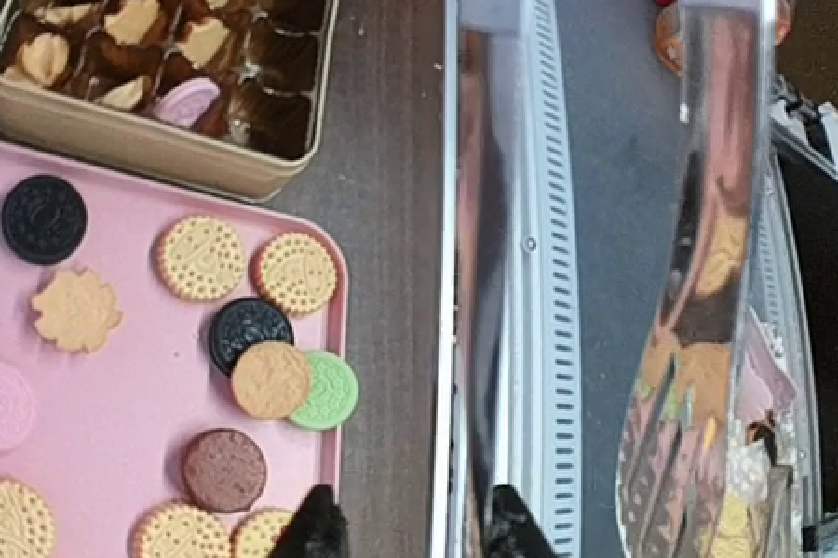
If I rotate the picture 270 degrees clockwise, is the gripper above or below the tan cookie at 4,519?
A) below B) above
B) above
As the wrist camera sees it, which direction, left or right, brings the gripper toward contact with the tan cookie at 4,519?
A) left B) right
A) left
